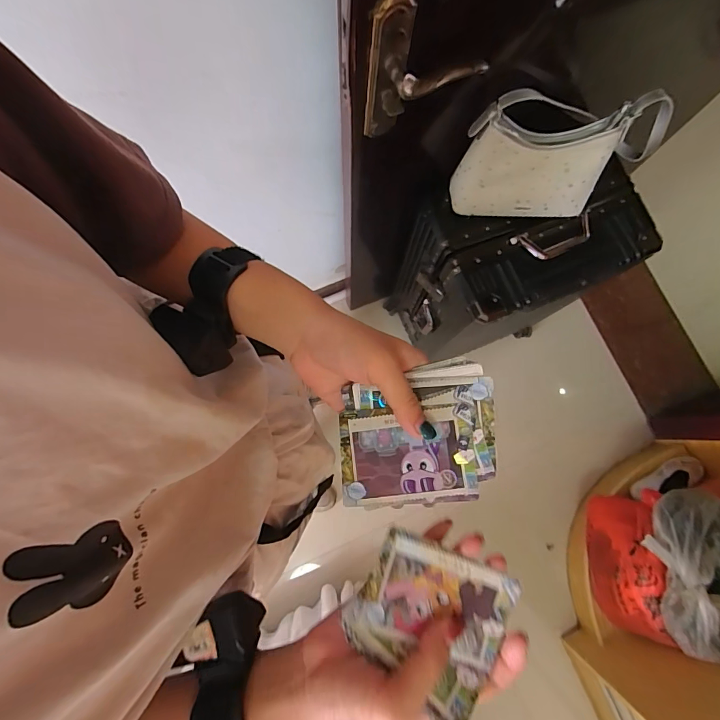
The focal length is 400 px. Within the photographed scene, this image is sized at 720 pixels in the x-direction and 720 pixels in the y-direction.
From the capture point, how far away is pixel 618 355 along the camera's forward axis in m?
1.256

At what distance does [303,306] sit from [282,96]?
408 mm

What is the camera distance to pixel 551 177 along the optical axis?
0.668 metres

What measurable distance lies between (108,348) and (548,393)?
4.514 feet

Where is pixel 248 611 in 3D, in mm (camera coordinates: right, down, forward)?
(-74, 167, 267)

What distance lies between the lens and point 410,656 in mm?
237

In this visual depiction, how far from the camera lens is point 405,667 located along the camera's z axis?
23.4 centimetres

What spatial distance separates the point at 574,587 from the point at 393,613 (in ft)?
3.876

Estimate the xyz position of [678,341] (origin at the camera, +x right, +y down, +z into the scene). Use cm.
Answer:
(93.4, -5.5, 118.1)

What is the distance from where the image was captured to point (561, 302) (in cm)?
107.7

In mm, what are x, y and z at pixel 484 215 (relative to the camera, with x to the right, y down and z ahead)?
(230, -266, 744)

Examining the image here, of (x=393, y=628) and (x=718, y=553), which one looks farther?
(x=718, y=553)

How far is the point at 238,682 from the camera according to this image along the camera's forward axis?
25.2 cm

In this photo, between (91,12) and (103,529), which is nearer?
(103,529)

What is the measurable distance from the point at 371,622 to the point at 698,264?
1.982 metres

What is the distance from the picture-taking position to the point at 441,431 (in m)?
0.262

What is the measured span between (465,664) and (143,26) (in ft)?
2.118

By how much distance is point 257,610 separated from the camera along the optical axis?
0.897 feet

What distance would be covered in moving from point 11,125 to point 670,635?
1295mm

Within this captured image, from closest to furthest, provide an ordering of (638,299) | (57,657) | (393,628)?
(57,657) < (393,628) < (638,299)

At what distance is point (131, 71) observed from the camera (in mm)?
485

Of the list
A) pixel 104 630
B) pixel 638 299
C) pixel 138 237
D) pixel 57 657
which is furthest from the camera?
pixel 638 299
